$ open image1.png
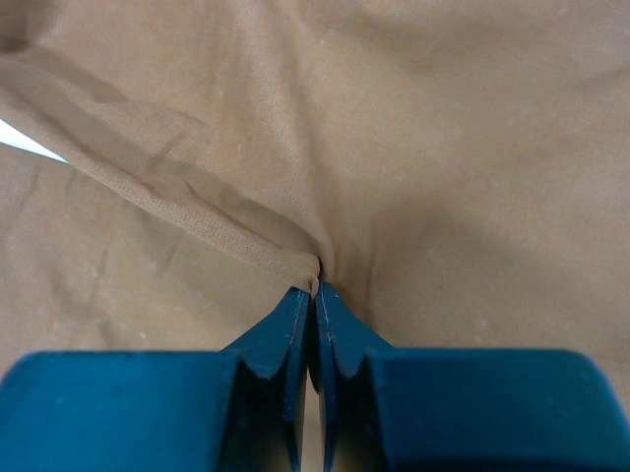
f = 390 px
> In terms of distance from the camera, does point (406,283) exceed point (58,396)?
Yes
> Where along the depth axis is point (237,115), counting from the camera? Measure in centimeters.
16.8 centimetres
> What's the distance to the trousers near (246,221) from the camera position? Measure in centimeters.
16.6 centimetres
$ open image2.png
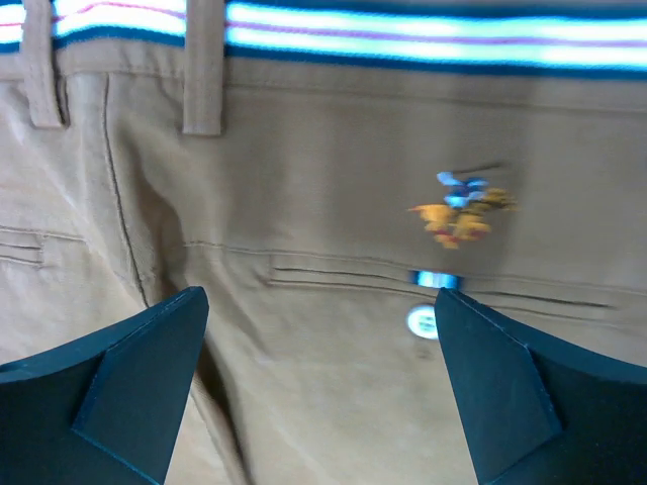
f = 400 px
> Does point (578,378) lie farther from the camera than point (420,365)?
No
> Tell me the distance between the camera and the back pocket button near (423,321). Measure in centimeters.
17.1 centimetres
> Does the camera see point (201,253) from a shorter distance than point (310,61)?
No
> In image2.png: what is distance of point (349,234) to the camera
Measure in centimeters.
16.3 centimetres
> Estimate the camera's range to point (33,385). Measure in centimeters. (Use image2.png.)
6.2 centimetres
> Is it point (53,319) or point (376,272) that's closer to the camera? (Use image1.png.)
Point (376,272)
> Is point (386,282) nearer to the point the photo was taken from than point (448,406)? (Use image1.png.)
No
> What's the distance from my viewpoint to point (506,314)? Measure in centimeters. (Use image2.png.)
16.1 centimetres
